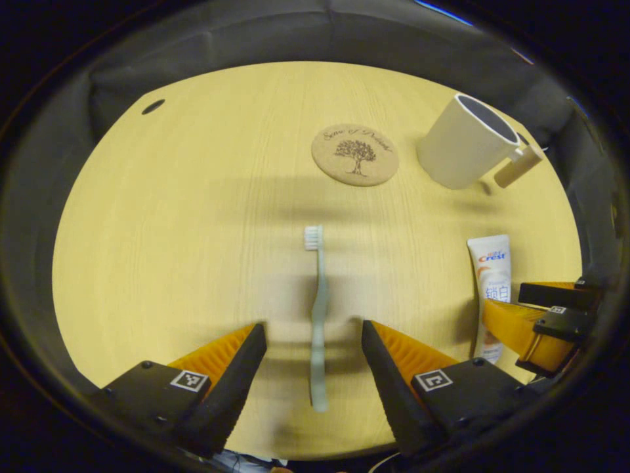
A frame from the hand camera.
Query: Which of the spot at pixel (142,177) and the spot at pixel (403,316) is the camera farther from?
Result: the spot at pixel (142,177)
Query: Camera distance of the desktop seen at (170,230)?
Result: 157 millimetres
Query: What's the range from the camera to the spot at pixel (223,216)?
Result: 164 millimetres
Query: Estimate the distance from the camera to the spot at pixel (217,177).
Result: 174 millimetres
